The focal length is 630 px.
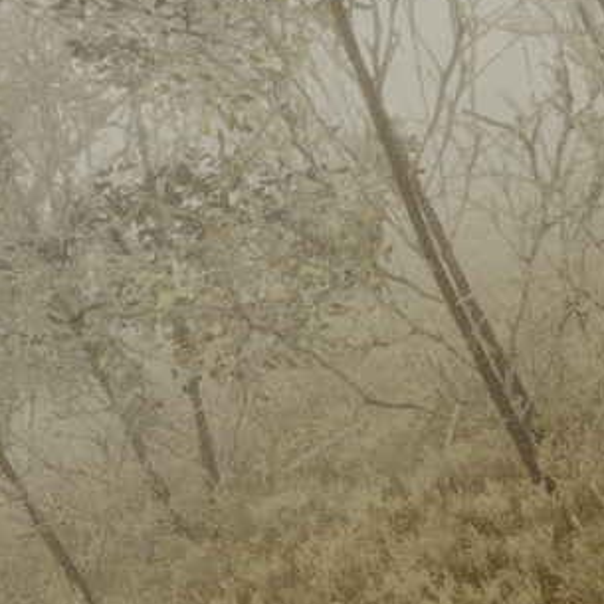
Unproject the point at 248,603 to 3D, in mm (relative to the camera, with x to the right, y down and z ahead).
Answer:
(-380, 2660, 6548)

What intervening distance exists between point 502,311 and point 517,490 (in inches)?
129

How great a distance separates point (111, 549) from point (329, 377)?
11.4ft

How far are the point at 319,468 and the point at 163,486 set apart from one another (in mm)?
1774

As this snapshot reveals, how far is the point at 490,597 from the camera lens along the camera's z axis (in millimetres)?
4505

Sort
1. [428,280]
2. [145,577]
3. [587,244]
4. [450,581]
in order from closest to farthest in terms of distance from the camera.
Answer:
[587,244] < [450,581] < [145,577] < [428,280]

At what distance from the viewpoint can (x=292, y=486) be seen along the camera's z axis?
779 centimetres

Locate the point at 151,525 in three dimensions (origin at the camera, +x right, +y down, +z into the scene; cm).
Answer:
(-153, 236, 798)

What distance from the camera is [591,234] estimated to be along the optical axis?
12.9 feet

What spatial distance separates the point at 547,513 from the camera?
515cm

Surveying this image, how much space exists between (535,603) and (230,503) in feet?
12.8

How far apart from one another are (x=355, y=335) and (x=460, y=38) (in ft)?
21.0

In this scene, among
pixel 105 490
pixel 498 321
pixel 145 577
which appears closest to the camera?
pixel 145 577

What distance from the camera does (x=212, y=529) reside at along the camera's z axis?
8.33 meters

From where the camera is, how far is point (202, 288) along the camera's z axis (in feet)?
23.1

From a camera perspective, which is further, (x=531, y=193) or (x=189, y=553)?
(x=531, y=193)

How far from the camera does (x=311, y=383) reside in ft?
30.4

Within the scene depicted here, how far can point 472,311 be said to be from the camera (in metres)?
5.95

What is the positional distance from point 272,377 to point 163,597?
5511 mm

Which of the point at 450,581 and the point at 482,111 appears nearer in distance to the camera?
the point at 450,581

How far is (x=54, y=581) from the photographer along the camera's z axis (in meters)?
7.63

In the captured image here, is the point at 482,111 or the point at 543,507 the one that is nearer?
the point at 543,507
